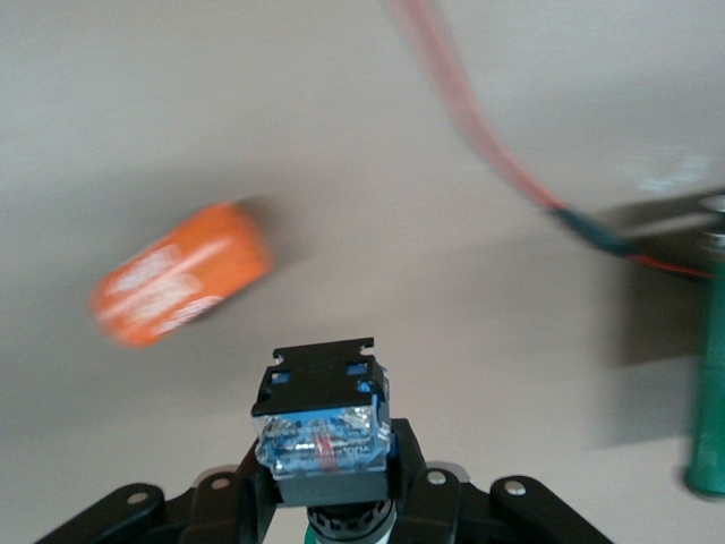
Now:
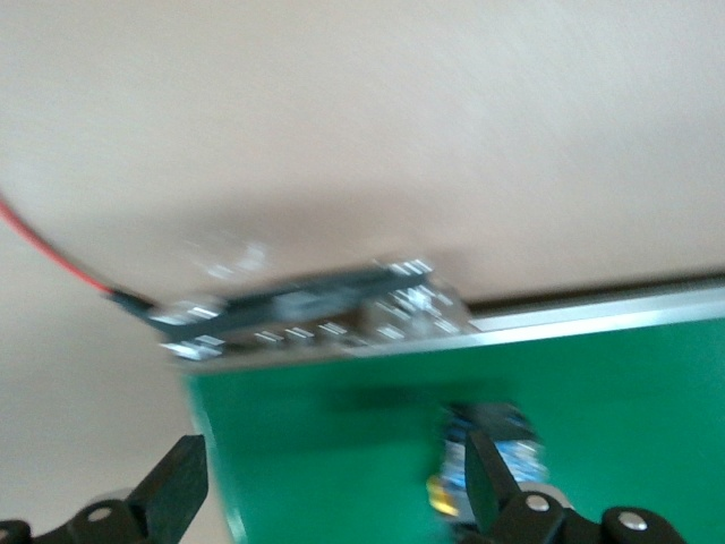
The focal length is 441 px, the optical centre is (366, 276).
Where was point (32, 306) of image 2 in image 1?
[464, 225]
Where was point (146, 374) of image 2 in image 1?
[556, 290]
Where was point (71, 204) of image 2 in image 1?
[536, 117]
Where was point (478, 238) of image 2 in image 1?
out of view
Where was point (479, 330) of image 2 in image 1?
out of view
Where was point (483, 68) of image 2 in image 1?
out of view
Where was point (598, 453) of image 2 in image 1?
out of view
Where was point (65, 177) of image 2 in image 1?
[537, 88]
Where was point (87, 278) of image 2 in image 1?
[529, 194]
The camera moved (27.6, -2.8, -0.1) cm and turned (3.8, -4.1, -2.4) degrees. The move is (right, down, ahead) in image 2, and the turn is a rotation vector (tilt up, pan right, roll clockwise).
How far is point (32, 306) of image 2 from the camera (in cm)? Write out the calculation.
Match in image 1: (464, 225)
Lens distortion: small
With the camera's turn undone = (464, 225) rotated by (-3.8, 4.1, 2.4) degrees = (499, 259)
Disparity in x = 499 − 32 = 467 px
Pixels from centre = 499 − 366 = 133 px
Depth = (focal length × move right − pixels from centre × move ahead) / disparity = (441 × 27.6 − 133 × (-0.1)) / 467 = (12171.6 − (-13.3)) / 467 = 12184.9 / 467 = 26.1 cm
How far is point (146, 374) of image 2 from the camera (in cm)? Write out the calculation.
Match in image 1: (556, 290)
Lens distortion: small
With the camera's turn undone = (556, 290) rotated by (-3.8, 4.1, 2.4) degrees = (594, 329)
Disparity in x = 594 − 146 = 448 px
Pixels from centre = 594 − 366 = 228 px
Depth = (focal length × move right − pixels from centre × move ahead) / disparity = (441 × 27.6 − 228 × (-0.1)) / 448 = (12171.6 − (-22.8)) / 448 = 12194.4 / 448 = 27.2 cm
